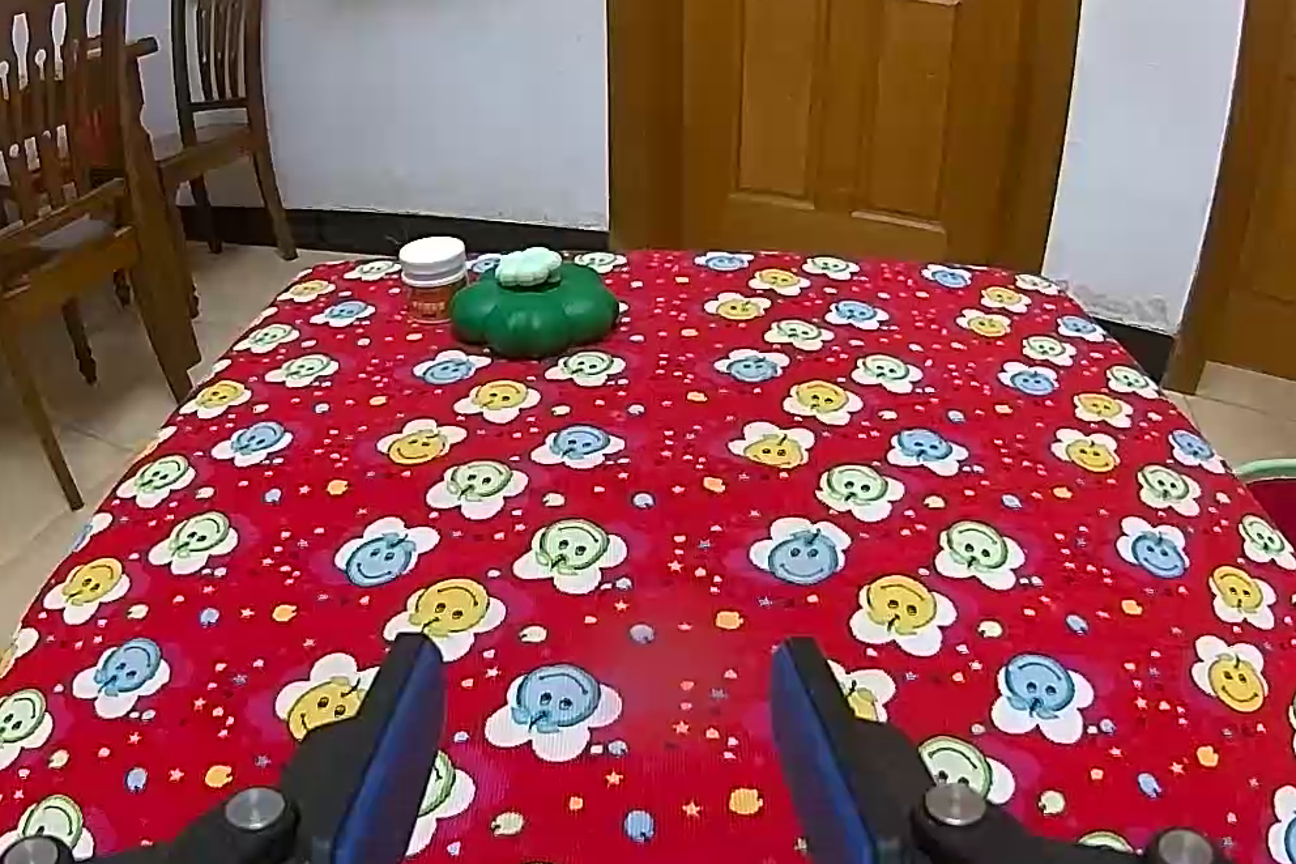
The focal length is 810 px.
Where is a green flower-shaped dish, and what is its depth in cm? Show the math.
Position in the image: (536, 315)
Edges: (453, 322), (617, 302)
Apparent size = √((617 - 453)² + (322 - 302)²) = 165 px
True size ≈ 9.3 cm
Depth = focal length · true size / apparent size = 810 · 9.3 / 165 = 45.7 cm
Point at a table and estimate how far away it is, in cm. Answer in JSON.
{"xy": [889, 420], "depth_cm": 37.7}
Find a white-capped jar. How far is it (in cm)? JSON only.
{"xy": [431, 279], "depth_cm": 46.1}
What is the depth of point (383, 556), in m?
0.299
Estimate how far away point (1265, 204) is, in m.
1.374
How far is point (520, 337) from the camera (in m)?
0.426
